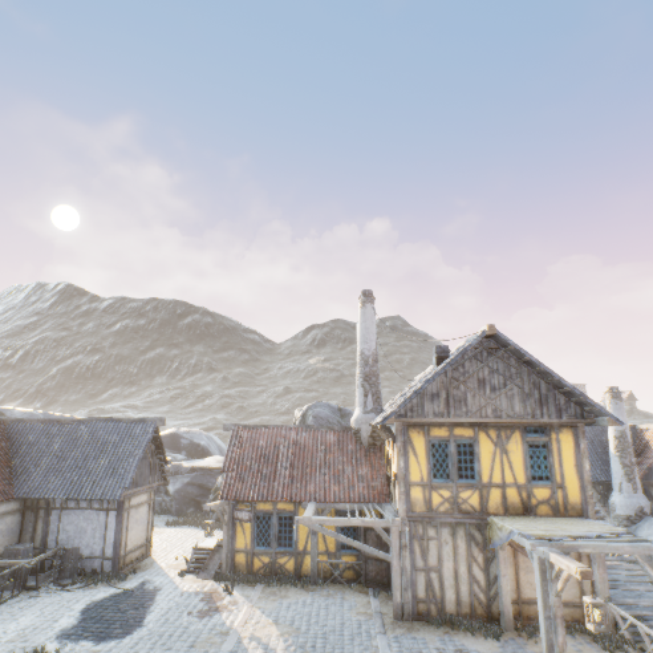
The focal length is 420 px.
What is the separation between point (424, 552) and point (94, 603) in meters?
10.8

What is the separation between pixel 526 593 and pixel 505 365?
6.87m

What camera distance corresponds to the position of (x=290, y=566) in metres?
15.9

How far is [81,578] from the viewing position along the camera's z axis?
1501 cm

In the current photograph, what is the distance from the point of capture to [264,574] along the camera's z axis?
15.8 m

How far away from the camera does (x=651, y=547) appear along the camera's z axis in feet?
33.5

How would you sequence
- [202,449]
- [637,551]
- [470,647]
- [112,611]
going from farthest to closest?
[202,449], [112,611], [470,647], [637,551]

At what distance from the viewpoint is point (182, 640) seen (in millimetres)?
11036

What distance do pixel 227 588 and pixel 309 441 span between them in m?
6.44

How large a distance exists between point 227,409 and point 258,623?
6771 centimetres

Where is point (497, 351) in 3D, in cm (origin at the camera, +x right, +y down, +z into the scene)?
(558, 91, 1434)

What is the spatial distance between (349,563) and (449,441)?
6.25 m

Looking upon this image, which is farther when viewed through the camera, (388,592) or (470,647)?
(388,592)

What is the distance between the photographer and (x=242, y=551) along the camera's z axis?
16.0 m

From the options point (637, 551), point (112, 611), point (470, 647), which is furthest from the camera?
point (112, 611)

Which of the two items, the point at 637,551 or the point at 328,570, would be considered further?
the point at 328,570

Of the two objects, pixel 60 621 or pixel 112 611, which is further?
pixel 112 611

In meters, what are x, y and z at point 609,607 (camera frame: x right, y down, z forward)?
(7.91, 7.96, 12.11)

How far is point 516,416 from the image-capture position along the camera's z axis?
13760 millimetres

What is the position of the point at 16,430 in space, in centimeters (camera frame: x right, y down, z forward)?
(-1408, 484, 1829)

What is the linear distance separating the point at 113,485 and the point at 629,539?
16757mm

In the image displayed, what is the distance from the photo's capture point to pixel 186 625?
11879 mm

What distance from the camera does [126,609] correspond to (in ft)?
42.0
